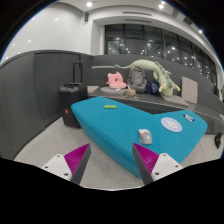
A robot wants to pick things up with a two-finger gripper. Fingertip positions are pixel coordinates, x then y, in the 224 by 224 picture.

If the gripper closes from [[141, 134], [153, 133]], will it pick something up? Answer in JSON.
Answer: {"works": false, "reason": "finger_hits_object"}

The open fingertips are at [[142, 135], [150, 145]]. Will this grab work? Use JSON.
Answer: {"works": false, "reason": "finger_hits_object"}

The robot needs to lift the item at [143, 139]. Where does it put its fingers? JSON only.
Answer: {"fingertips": [[139, 138], [152, 139]]}

